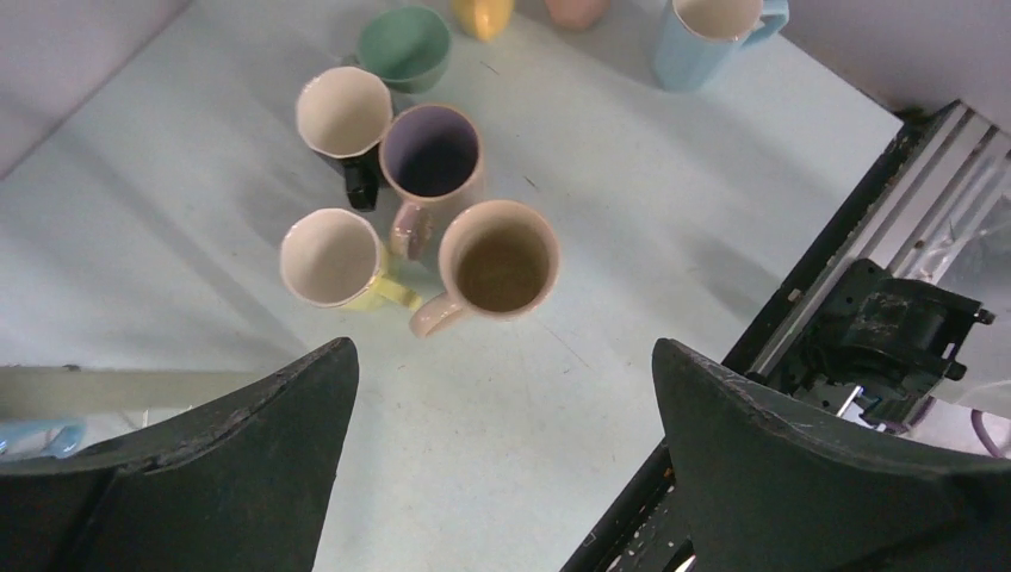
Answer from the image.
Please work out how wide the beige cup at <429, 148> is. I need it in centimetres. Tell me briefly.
8.3 centimetres or so.
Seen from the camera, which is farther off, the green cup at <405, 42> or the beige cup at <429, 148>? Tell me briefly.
Looks like the green cup.
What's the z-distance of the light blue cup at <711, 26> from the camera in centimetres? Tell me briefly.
Roughly 47.7 centimetres.
